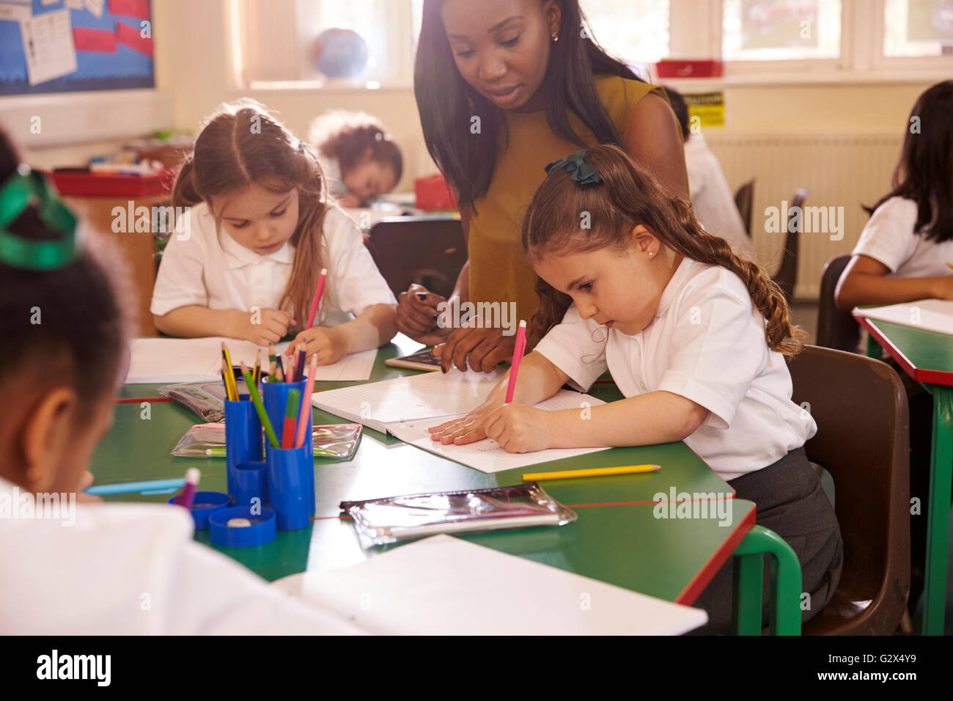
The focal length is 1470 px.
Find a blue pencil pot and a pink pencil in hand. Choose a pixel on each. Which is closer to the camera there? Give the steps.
Blue pencil pot: at (278, 419), depth: about 156.4 cm
Pink pencil in hand: at (311, 320), depth: about 212.9 cm
Comparison: 156.4 < 212.9
Closer to the camera: blue pencil pot
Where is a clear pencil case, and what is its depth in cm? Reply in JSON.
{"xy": [454, 512], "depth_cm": 153.2}
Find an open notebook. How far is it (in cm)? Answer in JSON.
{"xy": [482, 595], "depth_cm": 136.9}
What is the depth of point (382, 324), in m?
2.412
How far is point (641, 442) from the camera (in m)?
1.768
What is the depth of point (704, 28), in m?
5.636
